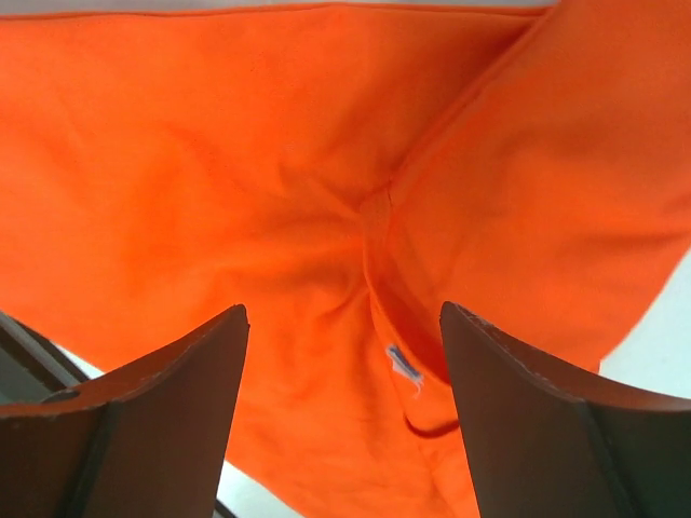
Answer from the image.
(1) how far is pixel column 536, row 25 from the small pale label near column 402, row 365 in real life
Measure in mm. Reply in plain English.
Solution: Measured point to point, the small pale label near column 402, row 365 and pixel column 536, row 25 are 174 millimetres apart.
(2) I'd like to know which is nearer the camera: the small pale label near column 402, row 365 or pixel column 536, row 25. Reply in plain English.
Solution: Of the small pale label near column 402, row 365 and pixel column 536, row 25, nearest the camera position is pixel column 536, row 25.
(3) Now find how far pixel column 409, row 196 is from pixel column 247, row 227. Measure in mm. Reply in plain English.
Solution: The straight-line distance between pixel column 247, row 227 and pixel column 409, row 196 is 87 millimetres.
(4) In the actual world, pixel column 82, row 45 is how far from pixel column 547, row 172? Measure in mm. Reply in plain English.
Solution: A straight line from pixel column 82, row 45 to pixel column 547, row 172 would be 223 millimetres long.
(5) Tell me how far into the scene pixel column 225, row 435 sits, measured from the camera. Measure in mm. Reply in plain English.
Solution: Pixel column 225, row 435 lies at roughly 123 millimetres from the camera.
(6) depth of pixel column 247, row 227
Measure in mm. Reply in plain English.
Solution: The distance from the camera to pixel column 247, row 227 comes out to 224 millimetres.
